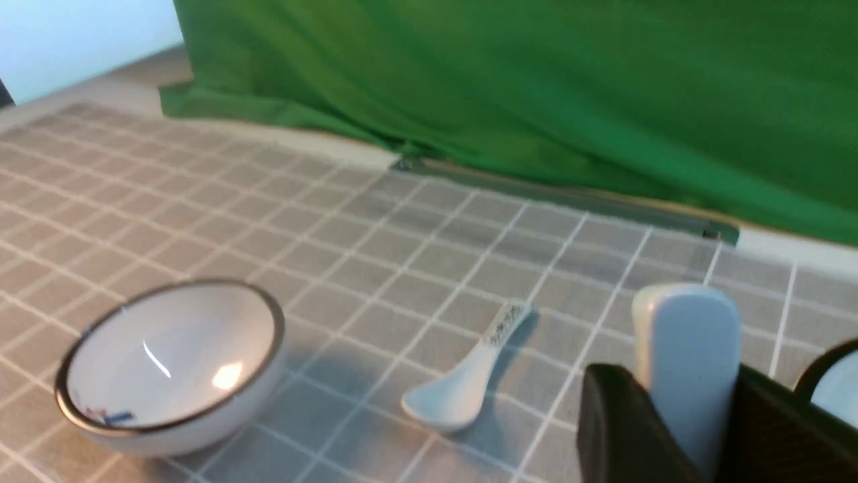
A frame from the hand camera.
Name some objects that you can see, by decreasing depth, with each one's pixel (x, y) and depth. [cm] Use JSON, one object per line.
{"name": "green curtain", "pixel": [748, 109], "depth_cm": 42.7}
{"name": "white bowl", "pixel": [177, 369], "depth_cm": 34.2}
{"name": "white spoon", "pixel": [451, 402], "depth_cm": 32.8}

